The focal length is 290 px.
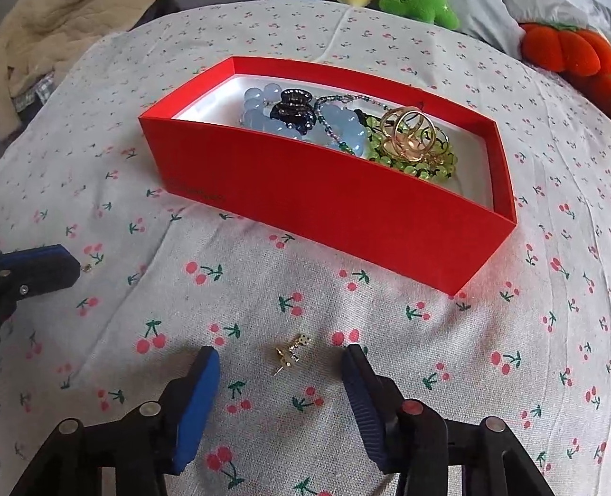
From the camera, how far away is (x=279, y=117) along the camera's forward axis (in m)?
0.139

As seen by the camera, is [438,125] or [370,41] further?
[370,41]

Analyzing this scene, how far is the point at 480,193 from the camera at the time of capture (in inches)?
4.73

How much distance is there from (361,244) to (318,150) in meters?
0.049

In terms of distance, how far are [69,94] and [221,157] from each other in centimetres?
53.9

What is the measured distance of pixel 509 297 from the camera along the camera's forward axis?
0.126m

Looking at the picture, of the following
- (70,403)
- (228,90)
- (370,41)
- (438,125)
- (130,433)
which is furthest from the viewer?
(370,41)

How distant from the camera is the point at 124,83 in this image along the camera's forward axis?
29.1 cm

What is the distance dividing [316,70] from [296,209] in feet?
0.329

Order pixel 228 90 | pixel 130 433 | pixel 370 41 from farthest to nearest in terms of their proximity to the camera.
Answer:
pixel 370 41 > pixel 228 90 > pixel 130 433

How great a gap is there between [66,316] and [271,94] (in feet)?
0.550

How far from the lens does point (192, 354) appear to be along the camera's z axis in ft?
0.365

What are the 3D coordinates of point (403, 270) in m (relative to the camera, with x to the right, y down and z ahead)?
(0.046, 0.010, 0.133)

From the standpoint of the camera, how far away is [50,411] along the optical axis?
0.267 ft

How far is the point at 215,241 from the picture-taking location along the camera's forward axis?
5.66 inches

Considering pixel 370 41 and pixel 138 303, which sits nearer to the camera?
pixel 138 303

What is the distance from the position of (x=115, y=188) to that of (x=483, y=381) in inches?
9.42

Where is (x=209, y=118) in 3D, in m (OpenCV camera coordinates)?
(-0.055, -0.078, 0.155)

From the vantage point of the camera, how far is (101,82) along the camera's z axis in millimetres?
327

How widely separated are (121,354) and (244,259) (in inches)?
2.95

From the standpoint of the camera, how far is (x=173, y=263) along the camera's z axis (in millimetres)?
137

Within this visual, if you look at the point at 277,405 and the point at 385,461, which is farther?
the point at 277,405

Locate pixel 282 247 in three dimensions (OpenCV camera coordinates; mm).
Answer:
(-11, 0, 142)
